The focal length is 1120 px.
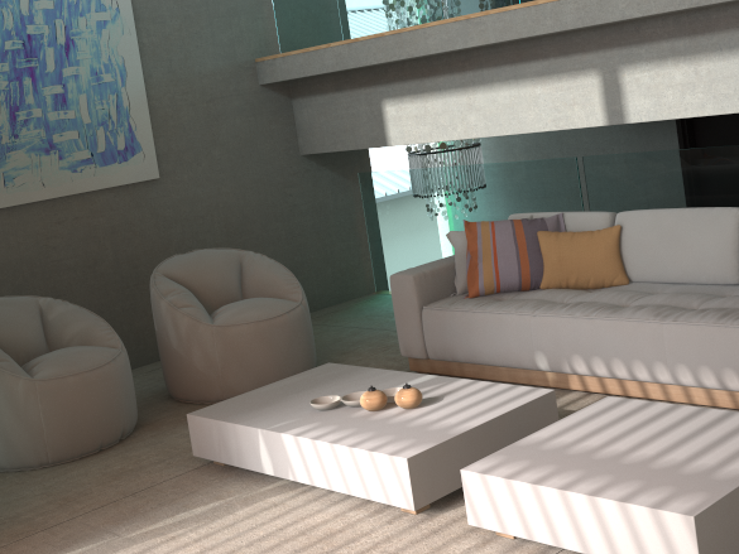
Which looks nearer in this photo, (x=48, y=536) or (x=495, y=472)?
(x=495, y=472)

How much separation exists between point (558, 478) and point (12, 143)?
4.42 m

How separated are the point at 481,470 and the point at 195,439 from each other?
1.74 metres

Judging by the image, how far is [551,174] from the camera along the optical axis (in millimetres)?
7466

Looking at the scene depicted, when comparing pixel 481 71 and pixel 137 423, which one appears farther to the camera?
pixel 481 71

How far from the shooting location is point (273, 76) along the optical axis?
8.05 m

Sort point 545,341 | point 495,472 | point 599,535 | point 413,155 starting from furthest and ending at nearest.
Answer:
point 413,155 > point 545,341 > point 495,472 > point 599,535

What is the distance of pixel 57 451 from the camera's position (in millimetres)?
5558

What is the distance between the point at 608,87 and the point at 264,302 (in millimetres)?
2330

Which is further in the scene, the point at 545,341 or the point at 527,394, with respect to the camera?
the point at 545,341

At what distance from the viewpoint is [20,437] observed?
5517mm

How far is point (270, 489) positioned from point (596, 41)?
3.23 m

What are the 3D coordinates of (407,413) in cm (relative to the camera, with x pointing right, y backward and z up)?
(16, -476, -57)

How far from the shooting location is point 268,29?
8228mm

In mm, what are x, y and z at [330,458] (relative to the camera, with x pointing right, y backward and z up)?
(-158, -4523, -718)

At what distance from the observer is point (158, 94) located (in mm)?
7582

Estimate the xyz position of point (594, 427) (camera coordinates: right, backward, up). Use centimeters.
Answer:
(83, -425, -55)

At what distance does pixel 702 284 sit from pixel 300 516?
248 cm

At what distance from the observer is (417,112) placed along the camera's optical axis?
7.51 metres

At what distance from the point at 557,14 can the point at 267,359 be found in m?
2.52

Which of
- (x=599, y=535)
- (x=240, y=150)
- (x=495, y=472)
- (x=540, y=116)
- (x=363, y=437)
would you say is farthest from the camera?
(x=240, y=150)

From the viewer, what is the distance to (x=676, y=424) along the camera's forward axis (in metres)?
4.15

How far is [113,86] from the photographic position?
7300 mm
